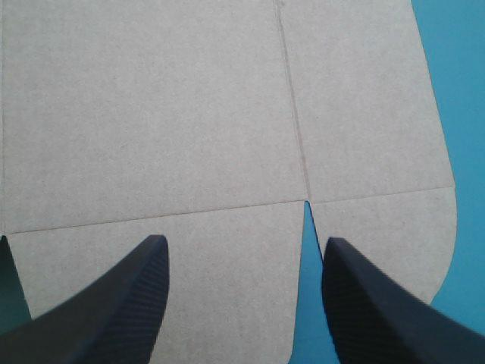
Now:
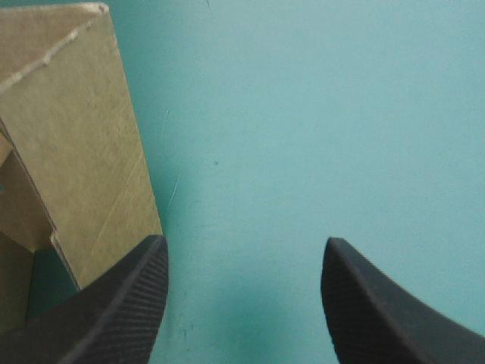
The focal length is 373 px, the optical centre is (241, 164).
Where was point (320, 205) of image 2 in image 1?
[345, 140]
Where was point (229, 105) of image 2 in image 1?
[240, 13]
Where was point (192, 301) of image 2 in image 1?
[188, 242]
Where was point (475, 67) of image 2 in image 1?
out of view
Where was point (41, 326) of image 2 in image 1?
on the gripper
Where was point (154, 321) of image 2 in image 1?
on the gripper
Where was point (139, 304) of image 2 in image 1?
on the gripper
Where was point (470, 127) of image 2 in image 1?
out of view
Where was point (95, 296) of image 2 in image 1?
on the gripper
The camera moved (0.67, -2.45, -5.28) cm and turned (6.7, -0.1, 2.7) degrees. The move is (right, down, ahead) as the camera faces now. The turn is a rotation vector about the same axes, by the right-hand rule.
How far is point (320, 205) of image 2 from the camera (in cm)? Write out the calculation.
Match in image 1: (345, 140)
Lens distortion: small
Without the rotation = (345, 140) rotated by (-6.7, 0.1, -2.7) degrees = (345, 179)
Disparity in y = 179 - 205 = -26 px
Pixels from centre = 179 - 164 = 15 px
Depth = (focal length * move down - pixels from centre * move ahead) / disparity = (373 * (-2.45) - 15 * (-5.28)) / (-26) = (-913.85 - (-79.2)) / (-26) = -834.65 / (-26) = 32.1 cm
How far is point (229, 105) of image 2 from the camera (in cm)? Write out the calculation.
Match in image 1: (240, 13)
Lens distortion: small
Without the rotation = (240, 13) rotated by (-6.7, 0.1, -2.7) degrees = (235, 62)
Disparity in y = 62 - 105 = -43 px
Pixels from centre = 62 - 164 = -102 px
Depth = (focal length * move down - pixels from centre * move ahead) / disparity = (373 * (-2.45) - (-102) * (-5.28)) / (-43) = (-913.85 - 538.56) / (-43) = -1452.41 / (-43) = 33.8 cm
